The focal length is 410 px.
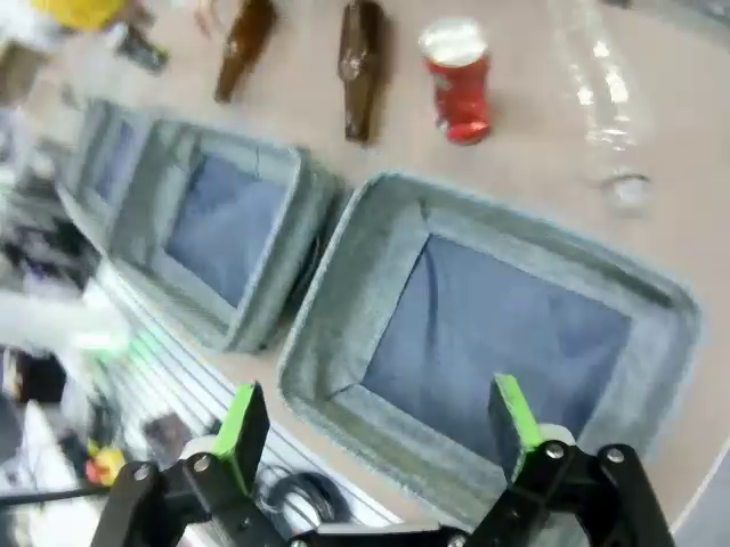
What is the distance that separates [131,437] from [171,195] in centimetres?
54.7

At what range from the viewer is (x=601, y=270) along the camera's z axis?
290 millimetres

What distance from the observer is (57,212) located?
5.533 ft

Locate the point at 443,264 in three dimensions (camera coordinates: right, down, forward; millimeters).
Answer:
(69, -16, 371)

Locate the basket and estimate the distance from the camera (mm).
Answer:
(331, 308), 370 mm

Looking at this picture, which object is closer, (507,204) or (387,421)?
(507,204)

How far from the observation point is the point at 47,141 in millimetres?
1564

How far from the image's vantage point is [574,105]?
0.35 m

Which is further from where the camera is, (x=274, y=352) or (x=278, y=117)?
(x=278, y=117)

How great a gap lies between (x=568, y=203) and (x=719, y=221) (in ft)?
0.49

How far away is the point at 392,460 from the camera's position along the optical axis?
1.062 feet

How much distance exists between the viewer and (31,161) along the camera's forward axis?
1493 millimetres

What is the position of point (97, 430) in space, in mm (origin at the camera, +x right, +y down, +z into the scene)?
(-623, 343, 778)

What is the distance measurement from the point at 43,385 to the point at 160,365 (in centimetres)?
160.8

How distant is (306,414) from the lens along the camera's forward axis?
332 millimetres

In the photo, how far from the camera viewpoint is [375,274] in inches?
15.30

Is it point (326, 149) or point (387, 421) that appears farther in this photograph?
point (326, 149)

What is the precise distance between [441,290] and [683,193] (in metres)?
0.25

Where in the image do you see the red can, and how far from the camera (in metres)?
(459, 80), 0.298 metres
